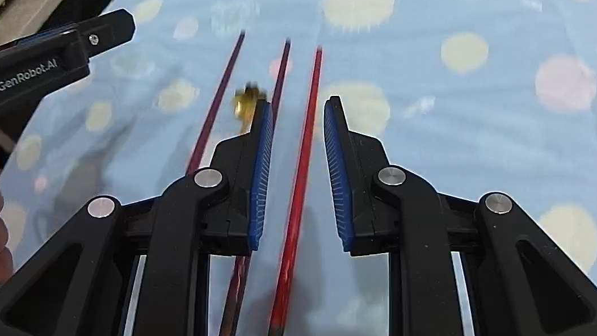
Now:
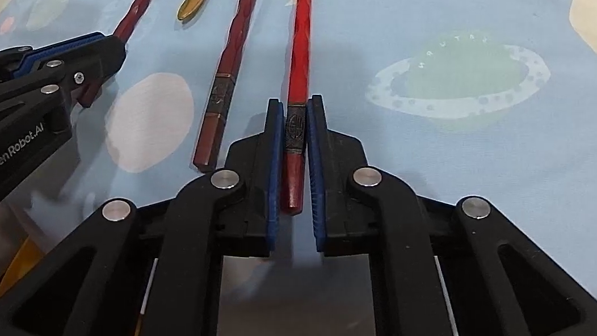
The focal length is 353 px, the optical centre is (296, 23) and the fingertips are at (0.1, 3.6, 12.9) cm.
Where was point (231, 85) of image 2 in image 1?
[238, 307]
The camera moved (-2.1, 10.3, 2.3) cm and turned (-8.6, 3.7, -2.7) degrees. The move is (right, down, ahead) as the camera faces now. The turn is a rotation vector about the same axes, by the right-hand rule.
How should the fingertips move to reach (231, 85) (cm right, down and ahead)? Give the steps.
Same point in image 1: (238, 307)
Lens distortion: too large to triangulate
Estimated depth: about 14.1 cm
Right of the camera = (x - centre x) * depth / focal length = (231 - 296) * 14.1 / 353 = -2.6 cm
Down from the camera = (y - centre y) * depth / focal length = (85 - 23) * 14.1 / 353 = 2.5 cm
Offset = (right, down, depth) - fingertips = (-2.6, 2.5, 14.1) - (0.1, 3.6, 12.9) = (-2.7, -1.1, 1.2) cm
Between the fingers? maybe
